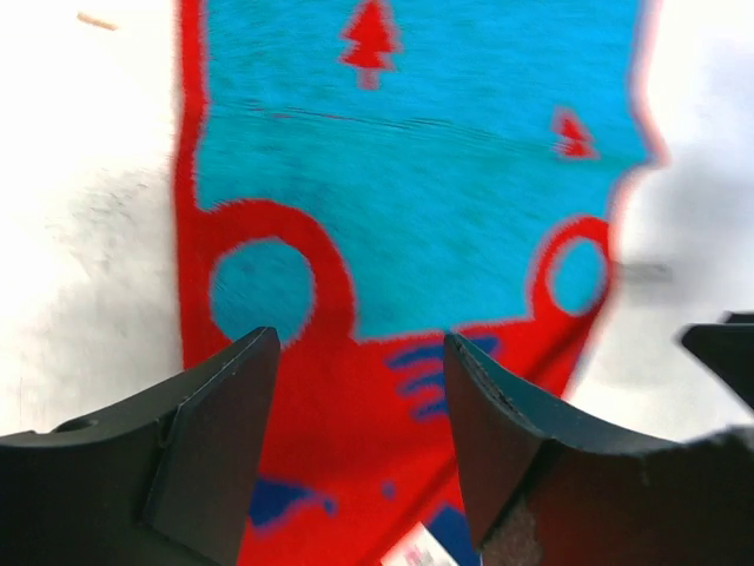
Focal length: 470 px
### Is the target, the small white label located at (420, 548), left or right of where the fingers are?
Right

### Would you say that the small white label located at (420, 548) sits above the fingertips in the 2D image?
No

